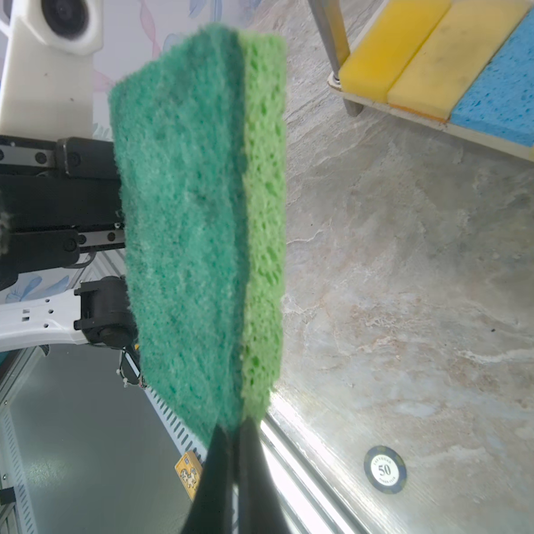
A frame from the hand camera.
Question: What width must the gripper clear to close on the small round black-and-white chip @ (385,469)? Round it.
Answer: Best guess: 4 cm.

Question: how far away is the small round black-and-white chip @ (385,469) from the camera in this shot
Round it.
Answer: Depth: 31 cm.

